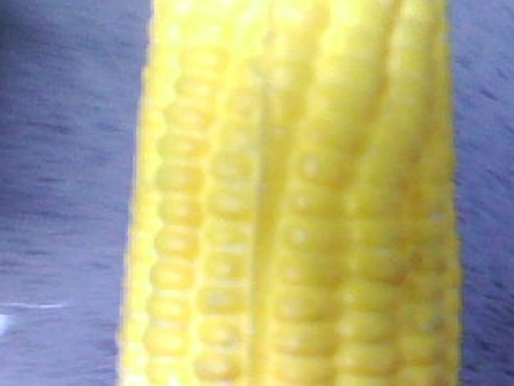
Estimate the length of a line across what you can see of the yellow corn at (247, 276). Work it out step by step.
True size ≈ 4.1 cm
Edges: (126, 274), (458, 280)
Size in the image = √((458 - 126)² + (280 - 274)²) = 332 px
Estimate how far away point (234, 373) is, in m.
0.088
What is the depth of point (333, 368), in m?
0.089
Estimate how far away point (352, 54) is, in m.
0.091
